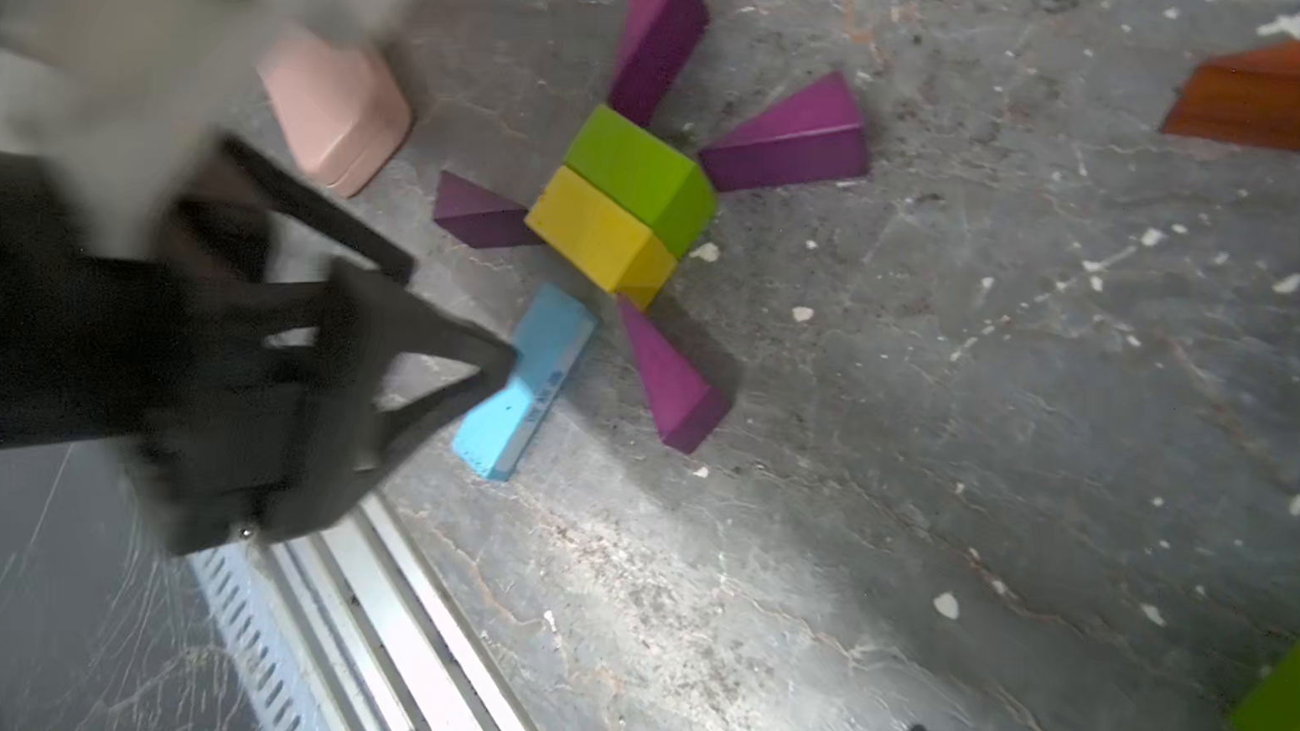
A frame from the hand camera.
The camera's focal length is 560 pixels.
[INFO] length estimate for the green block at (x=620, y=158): 6.6 cm
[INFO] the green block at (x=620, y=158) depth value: 23.5 cm
